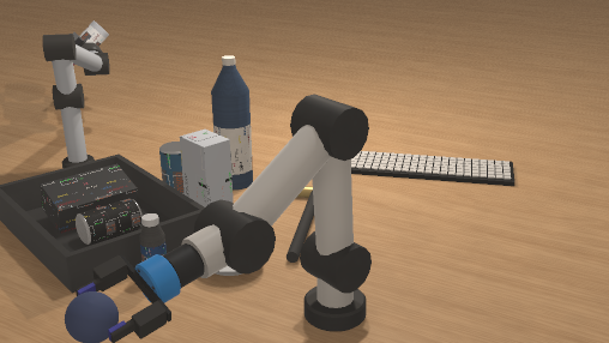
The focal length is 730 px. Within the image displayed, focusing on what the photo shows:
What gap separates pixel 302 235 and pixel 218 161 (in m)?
0.250

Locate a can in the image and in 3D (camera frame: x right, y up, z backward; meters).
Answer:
[108, 221], at (-0.398, -0.102, -1.498)

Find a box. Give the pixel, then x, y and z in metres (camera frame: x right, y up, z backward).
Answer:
[84, 194], at (-0.467, -0.050, -1.568)

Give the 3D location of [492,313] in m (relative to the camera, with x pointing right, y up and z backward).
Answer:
(0.327, -0.248, -1.270)

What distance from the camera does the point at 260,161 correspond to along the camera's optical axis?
1.924 m

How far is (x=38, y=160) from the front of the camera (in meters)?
1.943

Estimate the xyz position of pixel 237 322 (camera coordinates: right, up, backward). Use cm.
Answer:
(-11.4, -25.8, -125.5)

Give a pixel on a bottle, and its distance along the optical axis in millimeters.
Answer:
(234, 120), 1690 millimeters

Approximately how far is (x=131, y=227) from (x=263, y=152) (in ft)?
1.754

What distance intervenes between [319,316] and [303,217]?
374 millimetres

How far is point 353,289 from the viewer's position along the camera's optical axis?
1.211 meters

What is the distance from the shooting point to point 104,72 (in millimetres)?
2030

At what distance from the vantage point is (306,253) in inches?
48.11

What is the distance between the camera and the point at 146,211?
1647mm

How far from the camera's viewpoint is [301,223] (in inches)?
60.53

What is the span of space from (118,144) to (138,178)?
1.283 ft

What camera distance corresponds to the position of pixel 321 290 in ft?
4.026
